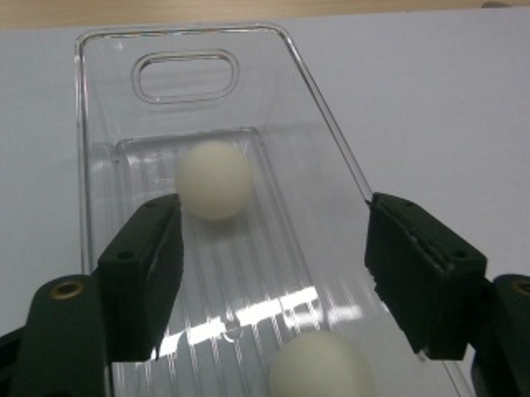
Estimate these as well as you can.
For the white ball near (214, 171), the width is 37 millimeters.
